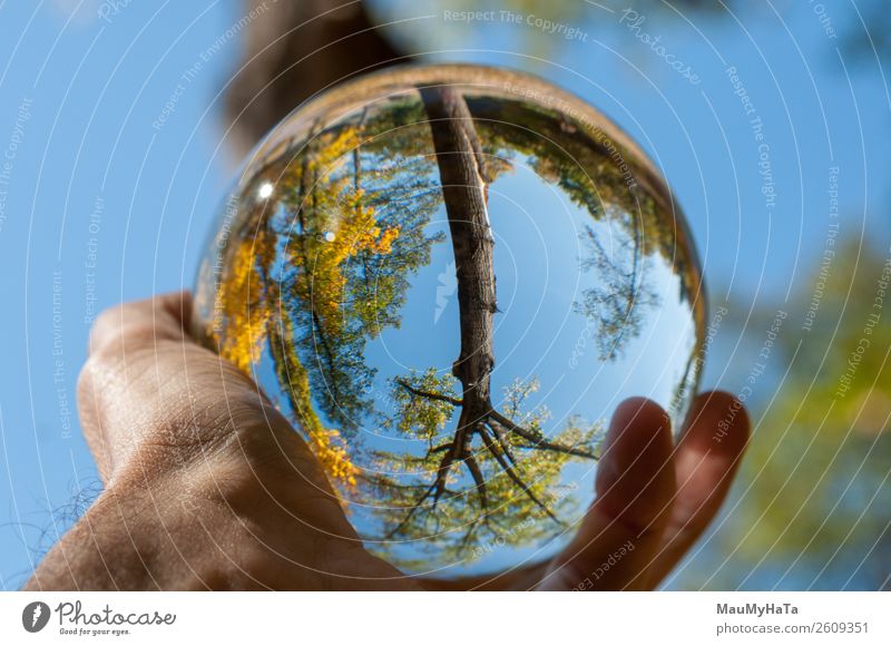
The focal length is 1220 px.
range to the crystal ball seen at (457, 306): 20.7 cm.
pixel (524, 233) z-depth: 21.1 cm.
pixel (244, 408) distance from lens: 23.4 cm.
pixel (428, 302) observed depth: 20.6 cm.
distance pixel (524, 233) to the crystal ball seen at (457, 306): 1.8 cm.
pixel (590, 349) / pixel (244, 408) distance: 6.8 cm.
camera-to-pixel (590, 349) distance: 21.3 cm.
